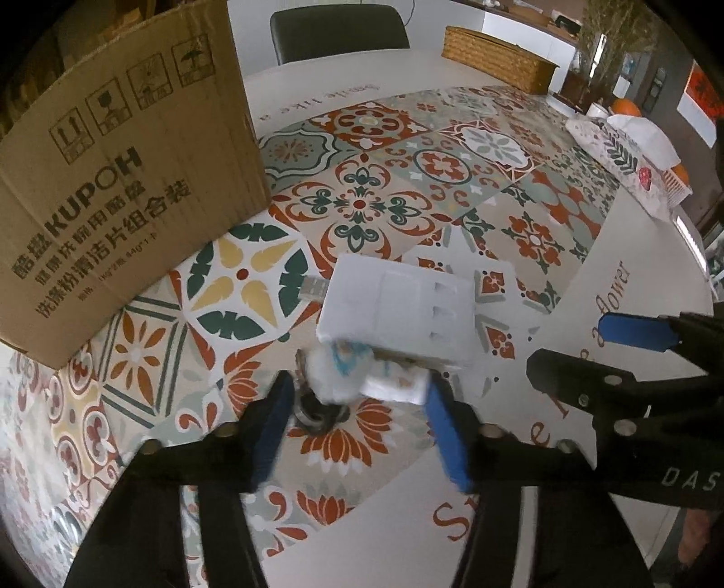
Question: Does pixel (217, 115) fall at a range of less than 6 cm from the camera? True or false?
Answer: false

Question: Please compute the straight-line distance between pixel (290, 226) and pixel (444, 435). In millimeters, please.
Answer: My estimate is 151 mm.

